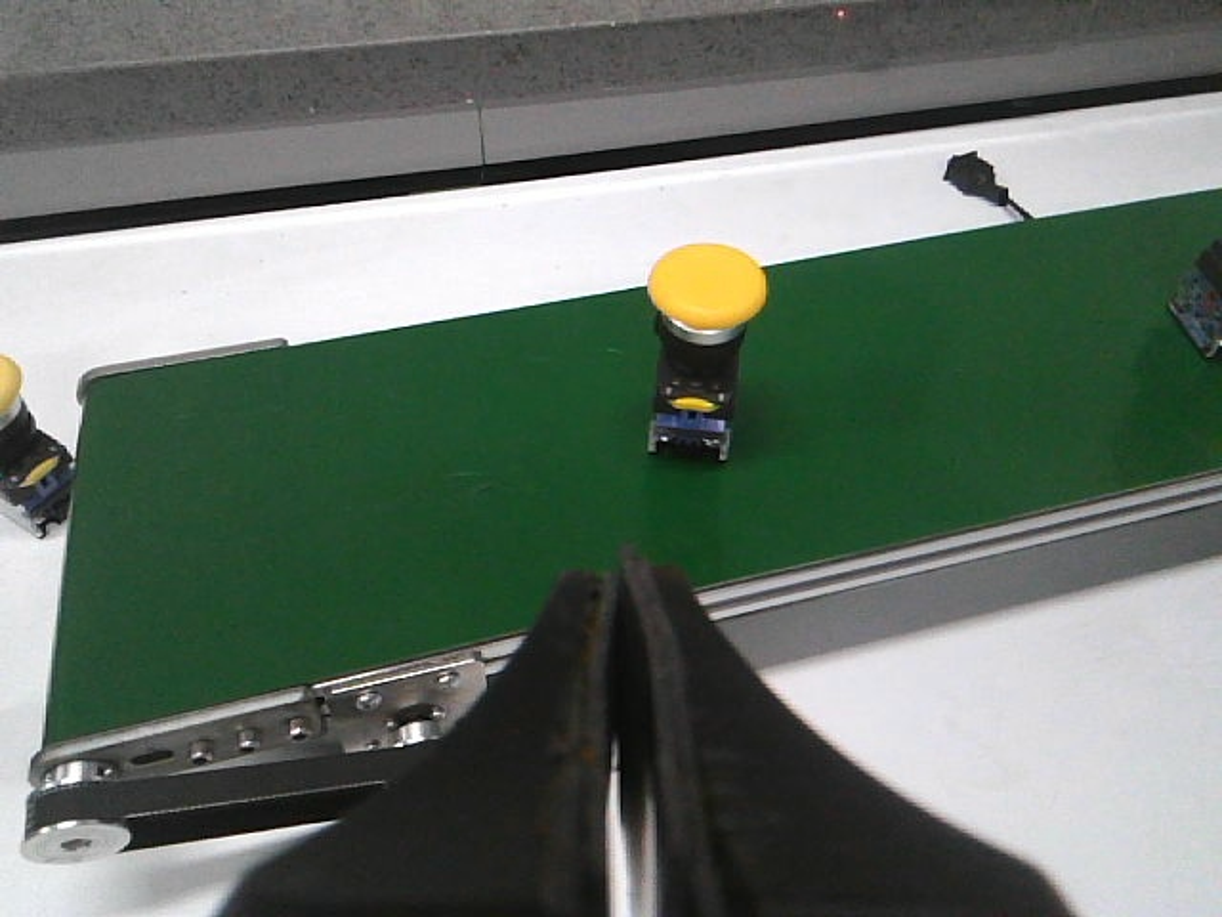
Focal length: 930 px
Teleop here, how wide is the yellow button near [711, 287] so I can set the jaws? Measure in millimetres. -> 36 mm
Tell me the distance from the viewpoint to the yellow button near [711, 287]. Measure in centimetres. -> 28.8 cm
